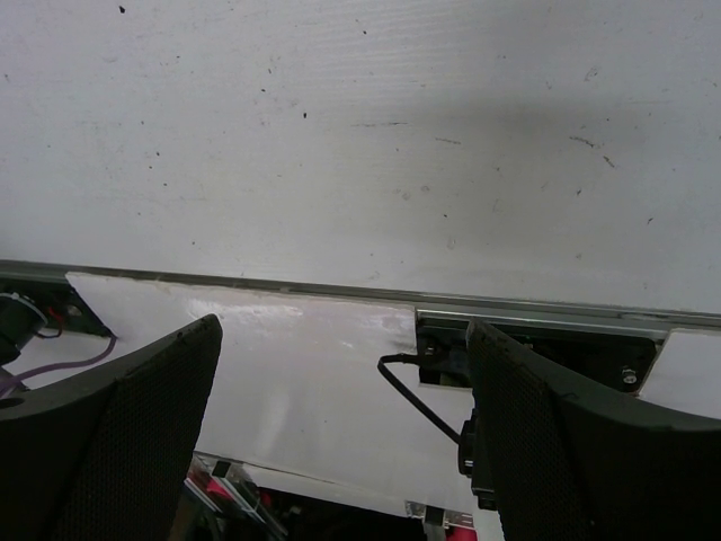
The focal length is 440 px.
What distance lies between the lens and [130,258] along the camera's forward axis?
462 mm

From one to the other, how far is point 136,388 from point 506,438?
8.6cm

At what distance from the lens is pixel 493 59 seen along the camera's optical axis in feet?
0.80

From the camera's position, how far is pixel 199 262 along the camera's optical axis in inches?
17.18

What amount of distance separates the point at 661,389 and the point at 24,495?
0.47 metres

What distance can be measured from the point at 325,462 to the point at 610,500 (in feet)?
2.38

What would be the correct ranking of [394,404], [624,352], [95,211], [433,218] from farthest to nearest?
1. [394,404]
2. [95,211]
3. [624,352]
4. [433,218]

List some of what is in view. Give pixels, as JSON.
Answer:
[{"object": "black cable", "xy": [414, 398]}]

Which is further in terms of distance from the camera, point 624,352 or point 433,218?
point 624,352

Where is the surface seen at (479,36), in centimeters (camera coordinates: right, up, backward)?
(6.5, 13.1, -23.8)

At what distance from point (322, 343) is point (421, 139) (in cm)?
26.1

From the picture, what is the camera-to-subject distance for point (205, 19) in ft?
0.88

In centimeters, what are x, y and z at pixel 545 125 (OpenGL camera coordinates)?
(11.1, 9.1, -26.2)

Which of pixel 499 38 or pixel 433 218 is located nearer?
pixel 499 38

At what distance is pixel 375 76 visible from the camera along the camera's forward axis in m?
0.27

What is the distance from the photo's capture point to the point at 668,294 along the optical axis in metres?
0.33

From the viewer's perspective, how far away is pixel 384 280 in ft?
1.28

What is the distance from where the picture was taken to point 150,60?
0.29 m
